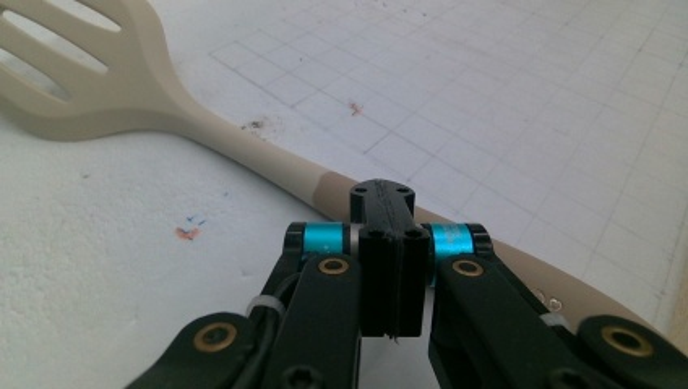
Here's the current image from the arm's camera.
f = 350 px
| viewer distance to pixel (129, 122) | 0.160 m |
| pixel (583, 122) z-depth | 0.183 m |
| pixel (544, 83) distance to camera | 0.205 m |
